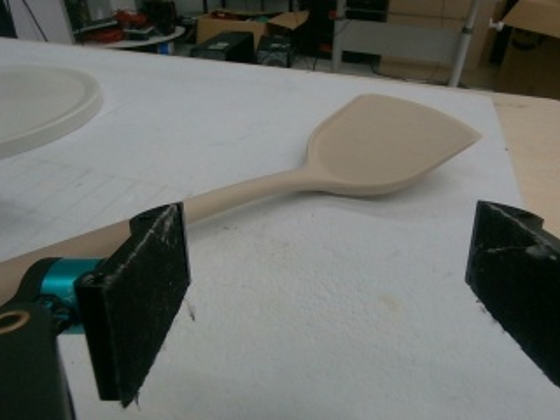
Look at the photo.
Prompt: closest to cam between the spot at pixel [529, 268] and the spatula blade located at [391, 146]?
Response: the spot at pixel [529, 268]

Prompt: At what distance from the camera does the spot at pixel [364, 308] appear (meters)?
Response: 0.161 metres

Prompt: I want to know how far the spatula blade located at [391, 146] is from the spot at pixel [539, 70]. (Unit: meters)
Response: 2.086 metres

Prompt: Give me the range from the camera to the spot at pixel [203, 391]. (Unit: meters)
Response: 0.132 metres

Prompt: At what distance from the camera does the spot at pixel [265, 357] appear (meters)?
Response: 0.143 metres

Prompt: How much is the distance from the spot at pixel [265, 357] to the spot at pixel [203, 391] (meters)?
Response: 0.025 metres

